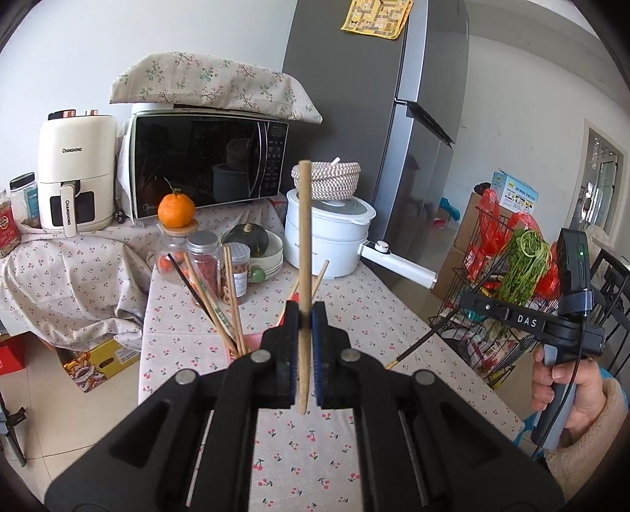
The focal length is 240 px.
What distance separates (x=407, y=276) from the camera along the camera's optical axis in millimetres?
546

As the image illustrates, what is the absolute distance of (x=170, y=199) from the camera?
0.432 m

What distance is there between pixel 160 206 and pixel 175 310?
0.702ft

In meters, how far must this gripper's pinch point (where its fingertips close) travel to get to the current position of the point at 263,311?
0.372

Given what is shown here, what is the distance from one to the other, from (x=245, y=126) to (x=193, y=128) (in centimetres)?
14.7

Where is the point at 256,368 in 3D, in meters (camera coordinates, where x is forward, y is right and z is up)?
(0.073, -0.016, -0.040)

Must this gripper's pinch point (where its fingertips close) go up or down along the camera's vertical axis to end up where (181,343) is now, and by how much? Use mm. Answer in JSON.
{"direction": "down", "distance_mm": 132}

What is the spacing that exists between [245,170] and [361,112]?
41.6 cm

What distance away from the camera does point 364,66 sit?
61.6 cm

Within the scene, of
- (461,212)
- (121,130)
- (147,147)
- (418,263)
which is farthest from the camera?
(461,212)

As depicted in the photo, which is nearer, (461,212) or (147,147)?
(147,147)

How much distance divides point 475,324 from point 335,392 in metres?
0.646

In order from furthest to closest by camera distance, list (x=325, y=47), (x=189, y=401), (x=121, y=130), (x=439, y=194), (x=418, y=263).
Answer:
(x=418, y=263)
(x=439, y=194)
(x=325, y=47)
(x=121, y=130)
(x=189, y=401)

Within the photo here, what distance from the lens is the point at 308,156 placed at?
2.850 ft

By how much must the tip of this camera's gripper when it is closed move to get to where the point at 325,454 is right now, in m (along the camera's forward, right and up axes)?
(0.106, 0.028, -0.244)

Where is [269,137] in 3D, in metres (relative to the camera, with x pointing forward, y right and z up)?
(0.638, -0.101, 0.315)

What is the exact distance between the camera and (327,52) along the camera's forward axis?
0.683m

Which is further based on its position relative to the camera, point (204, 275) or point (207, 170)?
point (207, 170)

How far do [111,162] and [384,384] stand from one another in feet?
2.241

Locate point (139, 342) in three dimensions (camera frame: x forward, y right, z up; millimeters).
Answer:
(518, -456, -263)

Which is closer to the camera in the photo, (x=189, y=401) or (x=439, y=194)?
(x=189, y=401)

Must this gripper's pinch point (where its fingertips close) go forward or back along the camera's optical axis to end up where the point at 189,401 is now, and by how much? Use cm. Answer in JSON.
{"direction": "back", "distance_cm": 7.6}

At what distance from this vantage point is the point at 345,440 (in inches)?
10.17

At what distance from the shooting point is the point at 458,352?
547 millimetres

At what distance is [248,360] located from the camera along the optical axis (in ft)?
0.250

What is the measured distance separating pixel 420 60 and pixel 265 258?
717 millimetres

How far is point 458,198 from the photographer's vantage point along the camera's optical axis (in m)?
2.348
